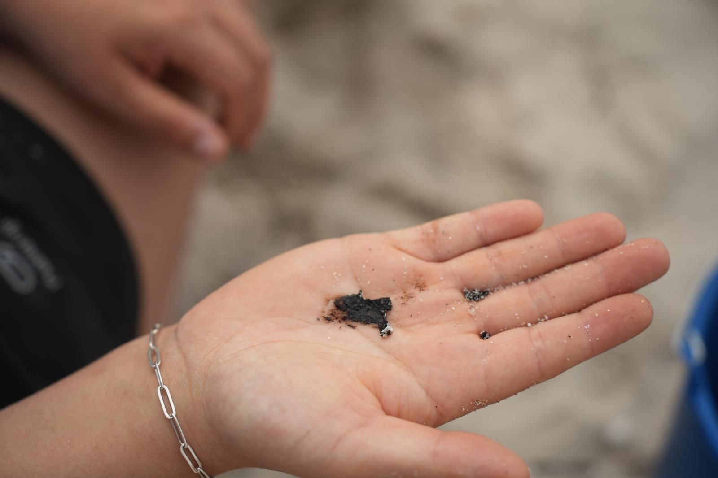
From the lens, the silver chain bracelet is about 262 mm away.
The z-distance from the camera to the small black fragment at (365, 310) is 285 mm.
Measured from the camera, the point at (271, 405) is 238 mm away.
Looking at the point at (66, 59) and the point at (238, 43), what sits nearer the lens is the point at (66, 59).
The camera is separated from the point at (195, 28) by 365 mm.
